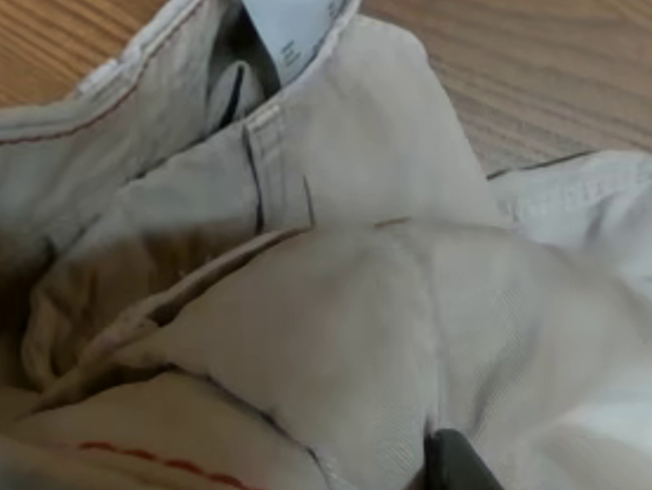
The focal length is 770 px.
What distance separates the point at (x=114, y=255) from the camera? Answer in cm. Somewhere near 29.9 cm.
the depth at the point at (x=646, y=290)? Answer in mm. It's 325 mm away.
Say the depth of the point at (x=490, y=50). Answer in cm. 34.6 cm from the camera.
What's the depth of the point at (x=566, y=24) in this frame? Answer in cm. 34.7 cm from the camera.
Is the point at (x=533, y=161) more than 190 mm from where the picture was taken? yes
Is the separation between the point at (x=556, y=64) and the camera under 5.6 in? no
